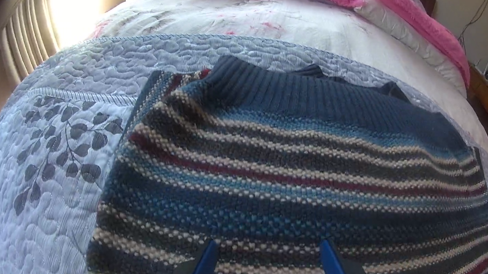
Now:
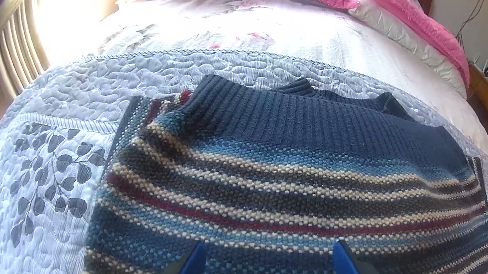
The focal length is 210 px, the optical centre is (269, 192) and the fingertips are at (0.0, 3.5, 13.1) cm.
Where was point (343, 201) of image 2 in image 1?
[357, 162]
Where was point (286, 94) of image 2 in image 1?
[298, 76]
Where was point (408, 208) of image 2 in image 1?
[414, 174]
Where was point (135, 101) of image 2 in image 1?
[155, 74]
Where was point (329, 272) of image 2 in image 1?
[350, 225]
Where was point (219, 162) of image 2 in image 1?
[240, 127]
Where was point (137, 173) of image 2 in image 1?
[159, 134]
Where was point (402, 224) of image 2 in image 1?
[409, 188]
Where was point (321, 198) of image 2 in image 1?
[337, 158]
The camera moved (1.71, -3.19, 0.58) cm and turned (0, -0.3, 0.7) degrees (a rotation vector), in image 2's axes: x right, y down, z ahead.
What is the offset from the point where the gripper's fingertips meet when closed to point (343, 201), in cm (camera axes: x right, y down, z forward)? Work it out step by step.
In image 1: (357, 162)
Lens distortion: too large to triangulate
Depth ≈ 16.4 cm
Right of the camera ≈ 6.0 cm
Down from the camera ≈ 0.7 cm
From the fingertips = (right, down, depth) - fingertips = (6.0, 0.7, 16.4) - (0.0, 3.5, 13.1) = (6.0, -2.8, 3.3) cm
Would the fingertips close on that exact spot? no
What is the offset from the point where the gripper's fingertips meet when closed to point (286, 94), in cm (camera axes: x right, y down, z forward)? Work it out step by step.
In image 1: (298, 76)
Lens distortion: too large to triangulate
Depth ≈ 21.8 cm
Right of the camera ≈ 1.9 cm
Down from the camera ≈ -11.0 cm
From the fingertips = (right, down, depth) - fingertips = (1.9, -11.0, 21.8) - (0.0, 3.5, 13.1) = (1.9, -14.5, 8.7) cm
Would the fingertips close on that exact spot? no
